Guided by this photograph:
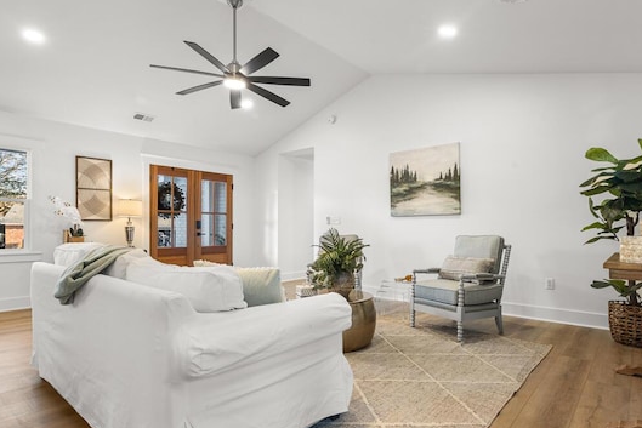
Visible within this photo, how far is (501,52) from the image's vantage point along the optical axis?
387cm

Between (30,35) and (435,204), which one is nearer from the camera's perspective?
(30,35)

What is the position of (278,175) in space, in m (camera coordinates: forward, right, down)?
(7.42, -0.77, -0.71)

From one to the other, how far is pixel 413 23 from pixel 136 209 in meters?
4.45

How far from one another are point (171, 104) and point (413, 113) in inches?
129

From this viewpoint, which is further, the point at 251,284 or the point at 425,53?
the point at 425,53

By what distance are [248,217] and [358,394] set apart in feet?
18.4

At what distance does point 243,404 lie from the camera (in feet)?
5.57

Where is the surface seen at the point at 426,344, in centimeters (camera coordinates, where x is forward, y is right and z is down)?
(348, 91, 113)

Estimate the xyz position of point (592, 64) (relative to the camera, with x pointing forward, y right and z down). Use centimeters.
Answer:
(369, 256, -140)

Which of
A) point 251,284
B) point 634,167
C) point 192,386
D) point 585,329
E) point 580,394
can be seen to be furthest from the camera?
point 585,329

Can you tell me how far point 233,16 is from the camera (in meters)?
4.15

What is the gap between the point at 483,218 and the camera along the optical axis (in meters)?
4.71

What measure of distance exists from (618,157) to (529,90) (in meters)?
1.13

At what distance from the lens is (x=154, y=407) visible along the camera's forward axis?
1.59 metres

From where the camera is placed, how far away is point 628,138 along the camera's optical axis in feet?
12.4

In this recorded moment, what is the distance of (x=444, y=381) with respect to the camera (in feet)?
8.86

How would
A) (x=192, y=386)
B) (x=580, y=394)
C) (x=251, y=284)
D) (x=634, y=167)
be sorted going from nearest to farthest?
(x=192, y=386), (x=251, y=284), (x=580, y=394), (x=634, y=167)

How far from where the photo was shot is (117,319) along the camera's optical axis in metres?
1.86

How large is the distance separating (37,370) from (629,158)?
534 cm

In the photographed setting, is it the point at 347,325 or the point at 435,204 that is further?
the point at 435,204

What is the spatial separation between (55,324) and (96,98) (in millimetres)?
3487

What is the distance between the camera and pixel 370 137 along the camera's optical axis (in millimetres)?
5845
